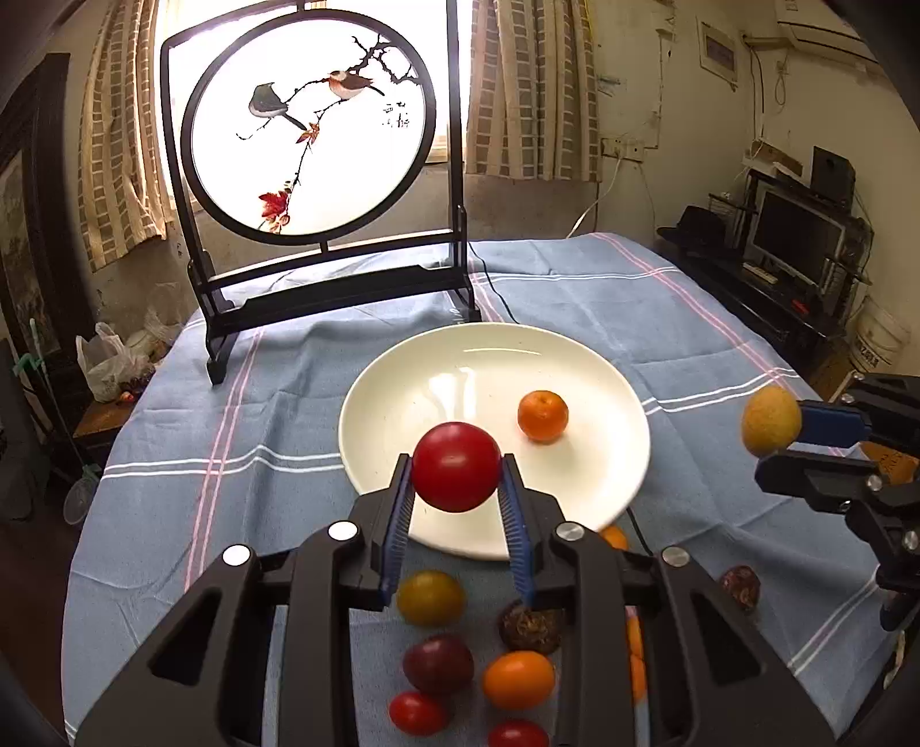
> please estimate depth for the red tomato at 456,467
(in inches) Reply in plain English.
In this image, the depth of the red tomato at 456,467 is roughly 4.1 in.
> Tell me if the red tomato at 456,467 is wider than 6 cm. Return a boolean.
false
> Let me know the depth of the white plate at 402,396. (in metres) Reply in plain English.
The white plate at 402,396 is at a depth of 0.329 m.
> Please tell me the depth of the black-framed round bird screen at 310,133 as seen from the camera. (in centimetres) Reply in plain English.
Looking through the camera, the black-framed round bird screen at 310,133 is about 29.8 cm away.
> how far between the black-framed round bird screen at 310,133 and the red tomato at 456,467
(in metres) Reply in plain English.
distance from the black-framed round bird screen at 310,133 to the red tomato at 456,467 is roughly 0.390 m
